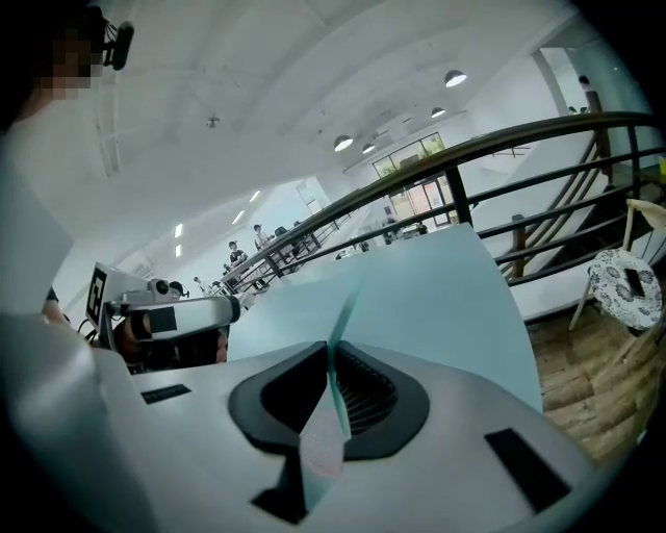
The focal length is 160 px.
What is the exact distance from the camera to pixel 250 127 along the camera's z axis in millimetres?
2596

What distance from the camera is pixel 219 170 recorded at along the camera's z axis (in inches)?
101.31

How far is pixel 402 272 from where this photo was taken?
495 millimetres

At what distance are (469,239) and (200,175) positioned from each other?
3.93m

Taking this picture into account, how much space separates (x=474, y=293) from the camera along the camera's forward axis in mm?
269

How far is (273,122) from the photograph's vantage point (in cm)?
278.4

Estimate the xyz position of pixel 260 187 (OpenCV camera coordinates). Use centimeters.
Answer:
(-173.9, -192.8, 353.7)

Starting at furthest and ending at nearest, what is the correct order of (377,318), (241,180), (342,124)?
(342,124) > (241,180) > (377,318)

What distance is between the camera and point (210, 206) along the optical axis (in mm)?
2712

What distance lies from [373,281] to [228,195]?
374.8 cm

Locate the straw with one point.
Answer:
(350, 302)

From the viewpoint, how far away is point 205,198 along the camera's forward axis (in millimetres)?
2563

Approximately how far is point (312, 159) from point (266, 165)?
5.810ft

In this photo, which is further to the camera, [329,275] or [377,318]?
[329,275]

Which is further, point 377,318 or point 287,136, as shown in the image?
point 287,136

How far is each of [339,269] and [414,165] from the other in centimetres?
60.9

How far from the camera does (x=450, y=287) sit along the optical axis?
0.33 metres

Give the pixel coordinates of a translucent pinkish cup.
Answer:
[321, 452]

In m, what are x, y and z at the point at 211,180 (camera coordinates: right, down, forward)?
(-2.416, -1.717, 2.534)
